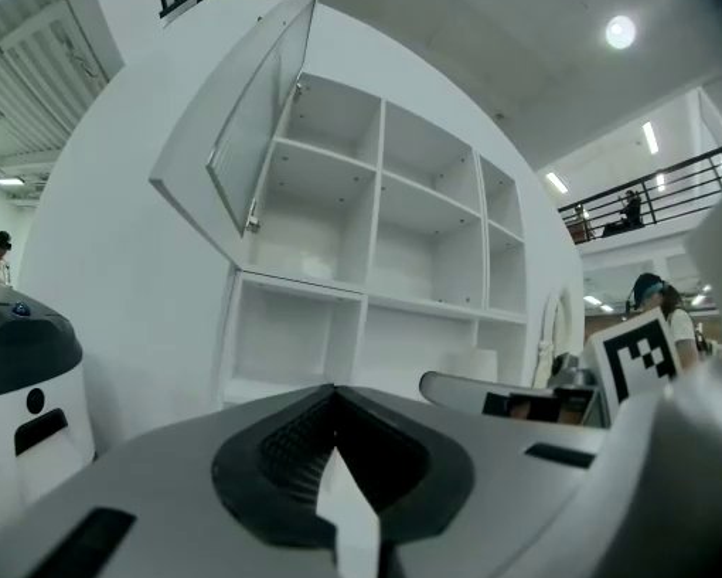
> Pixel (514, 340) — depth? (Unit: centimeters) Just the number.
76.8
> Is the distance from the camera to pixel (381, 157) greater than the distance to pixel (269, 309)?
No
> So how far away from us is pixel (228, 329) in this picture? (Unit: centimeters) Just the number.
35.6
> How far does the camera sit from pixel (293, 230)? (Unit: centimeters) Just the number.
65.3
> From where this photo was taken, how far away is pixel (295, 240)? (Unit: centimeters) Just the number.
65.2
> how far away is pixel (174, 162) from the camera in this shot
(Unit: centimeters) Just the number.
9.5
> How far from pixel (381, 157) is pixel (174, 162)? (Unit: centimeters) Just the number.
54.2
